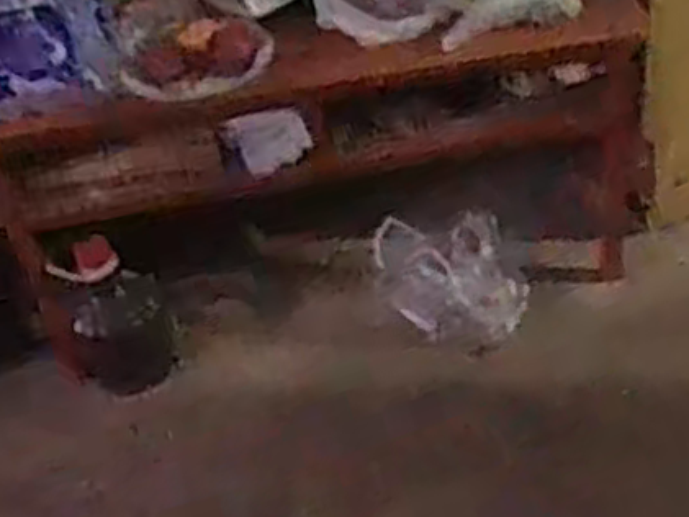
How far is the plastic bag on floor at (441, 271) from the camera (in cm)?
187.6
